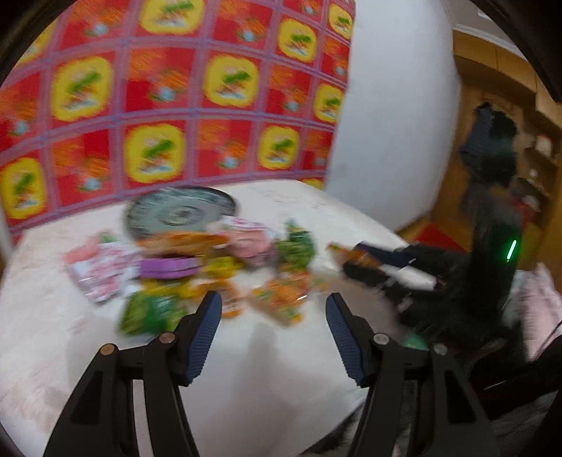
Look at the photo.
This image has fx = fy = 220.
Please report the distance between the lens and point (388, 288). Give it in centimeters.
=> ~15.0 cm
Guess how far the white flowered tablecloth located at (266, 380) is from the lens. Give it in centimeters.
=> ~13.0 cm
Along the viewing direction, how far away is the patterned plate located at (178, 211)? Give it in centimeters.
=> ~31.2 cm
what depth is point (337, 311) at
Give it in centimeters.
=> ~9.9 cm
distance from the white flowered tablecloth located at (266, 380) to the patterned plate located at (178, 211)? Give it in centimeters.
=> ~27.2 cm
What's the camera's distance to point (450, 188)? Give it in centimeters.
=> ~199.0 cm
